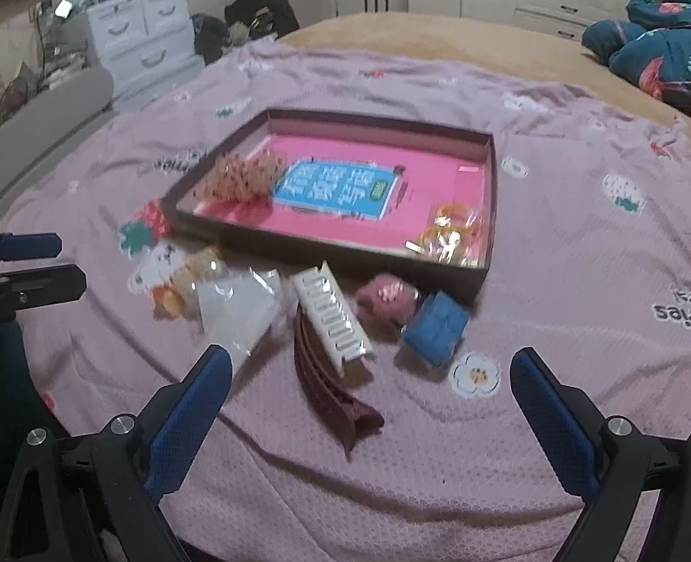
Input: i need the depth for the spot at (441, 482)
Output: 17.1 cm
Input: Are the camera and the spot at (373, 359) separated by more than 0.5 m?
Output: No
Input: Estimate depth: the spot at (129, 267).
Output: 30.3 cm
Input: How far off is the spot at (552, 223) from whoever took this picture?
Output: 30.1 cm
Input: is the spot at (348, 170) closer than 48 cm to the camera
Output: Yes
